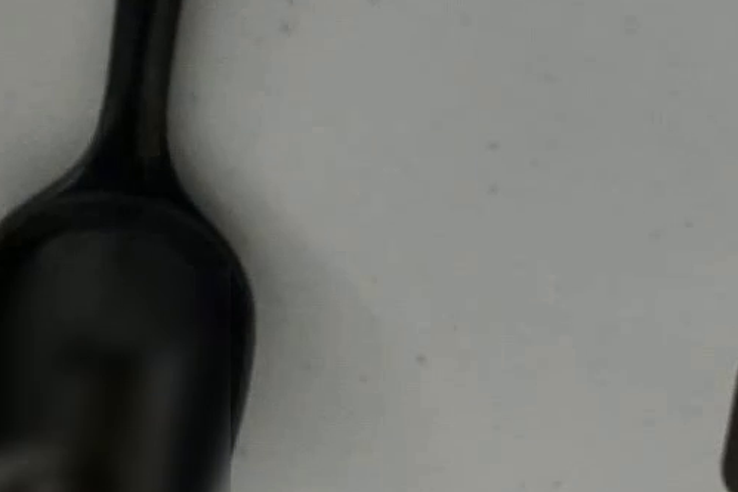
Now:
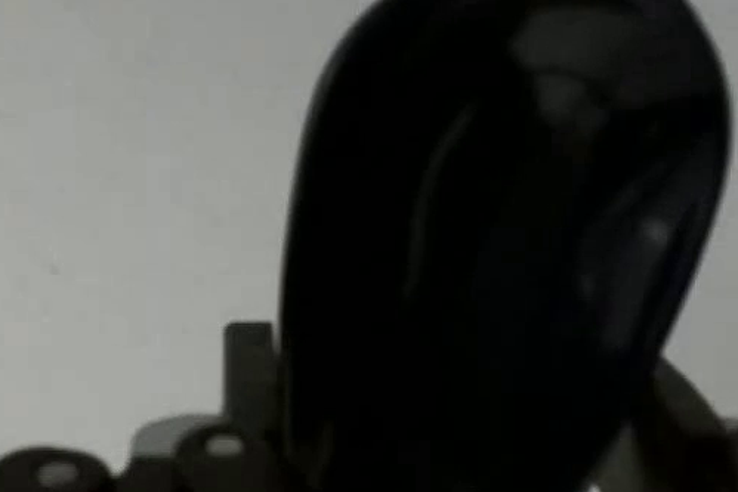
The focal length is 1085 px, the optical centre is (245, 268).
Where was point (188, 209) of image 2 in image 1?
out of view
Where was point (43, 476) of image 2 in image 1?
on the gripper
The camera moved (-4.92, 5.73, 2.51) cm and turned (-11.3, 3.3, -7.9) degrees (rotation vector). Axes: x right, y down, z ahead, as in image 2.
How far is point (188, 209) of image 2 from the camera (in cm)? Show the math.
Same point in image 1: out of view, so can't triangulate
Depth ≈ 25.0 cm
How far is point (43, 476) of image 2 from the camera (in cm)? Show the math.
Same point in image 1: it moves with the camera, so can't triangulate
Depth ≈ 11.5 cm
